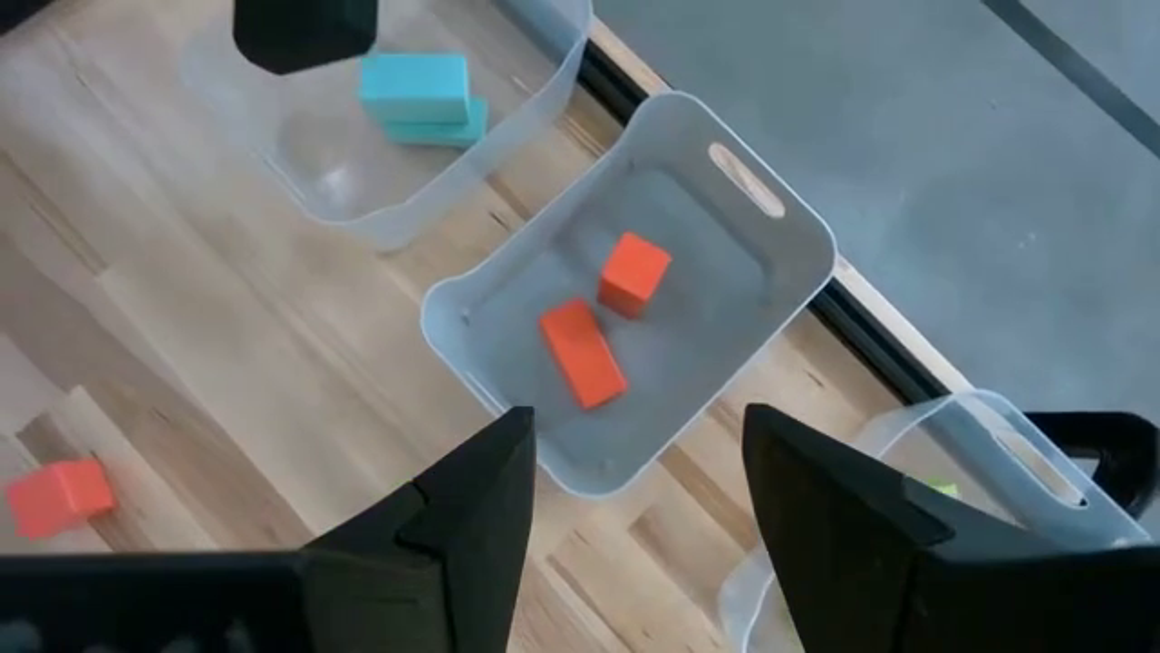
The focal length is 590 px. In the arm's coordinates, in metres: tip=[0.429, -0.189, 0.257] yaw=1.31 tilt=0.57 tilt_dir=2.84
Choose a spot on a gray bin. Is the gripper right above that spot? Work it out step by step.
Gray bin: at (780, 245)
Spot straight below the gripper: (598, 445)
Offset right in the image ≈ 0.111 m
Offset up in the image ≈ 0.121 m
Image right, in the arm's axes = (cos(yaw), sin(yaw)) = (cos(1.31), sin(1.31)) = (0.258, 0.966)
Image up, in the arm's axes = (-sin(yaw), cos(yaw)) = (-0.966, 0.258)
Move = offset right · image right + offset up · image up = 0.111 · (0.258, 0.966) + 0.121 · (-0.966, 0.258) = (-0.088, 0.138) m
Goal = tip + move = (0.429, -0.189) + (-0.088, 0.138) = (0.341, -0.051) m
Length of the move = √((-0.088)² + 0.138²) = 0.164 m
Lined up (within 0.02 m)? 0.164 ≥ 0.02, so no
